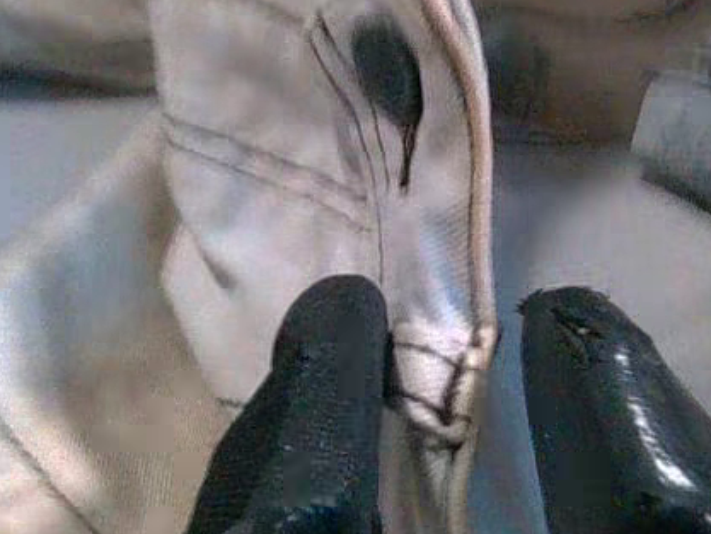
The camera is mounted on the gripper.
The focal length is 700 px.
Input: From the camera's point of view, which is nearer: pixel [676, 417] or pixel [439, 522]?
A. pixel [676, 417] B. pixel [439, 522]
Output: A
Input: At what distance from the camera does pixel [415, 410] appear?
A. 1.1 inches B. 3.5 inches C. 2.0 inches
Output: B
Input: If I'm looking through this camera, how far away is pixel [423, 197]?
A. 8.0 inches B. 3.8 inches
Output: B
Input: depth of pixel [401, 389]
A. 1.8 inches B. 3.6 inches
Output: B
